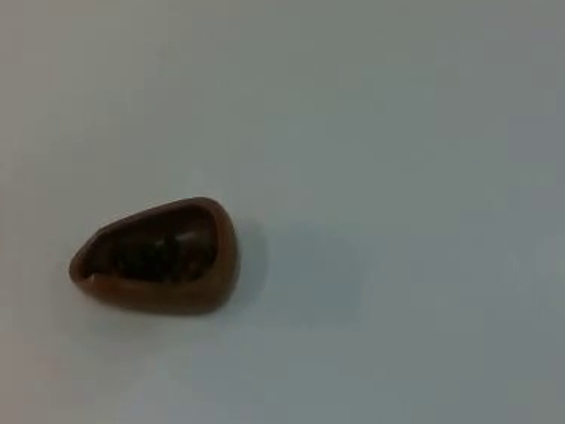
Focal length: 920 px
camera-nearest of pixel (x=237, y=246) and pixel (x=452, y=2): Pixel (x=237, y=246)
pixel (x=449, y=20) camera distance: 66.8 cm
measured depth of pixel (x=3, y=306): 53.5 cm
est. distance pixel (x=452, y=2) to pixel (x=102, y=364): 37.3 cm
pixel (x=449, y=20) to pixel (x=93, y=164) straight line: 27.0 cm
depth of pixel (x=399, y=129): 59.3 cm
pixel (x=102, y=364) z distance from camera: 49.5 cm
